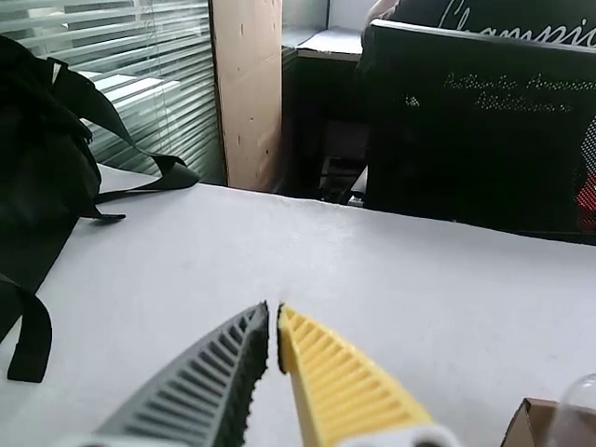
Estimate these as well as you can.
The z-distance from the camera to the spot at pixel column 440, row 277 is 40 centimetres.
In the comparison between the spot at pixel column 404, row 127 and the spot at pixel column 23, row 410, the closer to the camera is the spot at pixel column 23, row 410.
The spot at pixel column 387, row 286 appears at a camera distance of 39 centimetres.
